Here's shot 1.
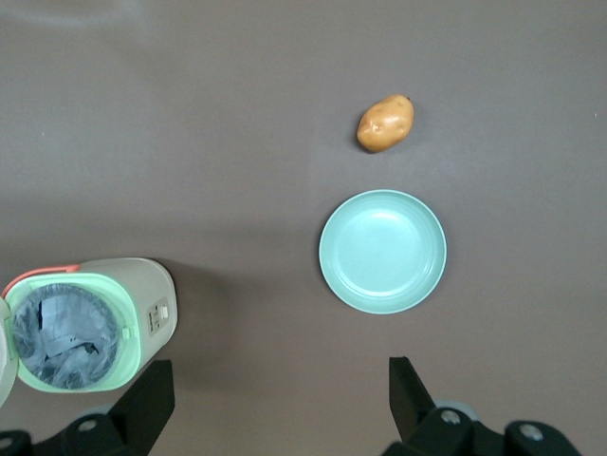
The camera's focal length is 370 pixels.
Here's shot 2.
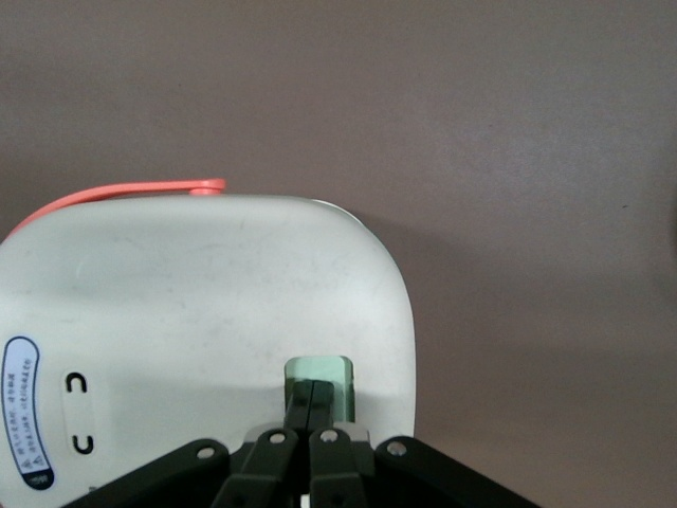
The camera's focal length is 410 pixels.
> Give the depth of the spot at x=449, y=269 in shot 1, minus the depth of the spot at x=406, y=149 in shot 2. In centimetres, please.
28.0 cm
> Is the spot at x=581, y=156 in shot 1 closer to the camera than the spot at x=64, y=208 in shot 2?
no
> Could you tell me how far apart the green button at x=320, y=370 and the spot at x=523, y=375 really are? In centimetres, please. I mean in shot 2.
around 25.2 cm
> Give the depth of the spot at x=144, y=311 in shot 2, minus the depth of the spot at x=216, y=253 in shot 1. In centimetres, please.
-46.7 cm
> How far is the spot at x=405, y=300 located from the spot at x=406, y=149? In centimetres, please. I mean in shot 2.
around 18.3 cm
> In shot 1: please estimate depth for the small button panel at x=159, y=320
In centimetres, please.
around 54.0 cm
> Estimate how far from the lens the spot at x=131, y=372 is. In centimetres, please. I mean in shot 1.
around 47.1 cm
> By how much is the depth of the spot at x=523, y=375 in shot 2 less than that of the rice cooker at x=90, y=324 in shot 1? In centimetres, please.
12.1 cm
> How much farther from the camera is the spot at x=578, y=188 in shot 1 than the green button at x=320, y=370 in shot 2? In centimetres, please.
41.9 cm
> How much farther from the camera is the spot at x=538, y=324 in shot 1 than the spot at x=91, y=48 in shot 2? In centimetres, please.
28.6 cm
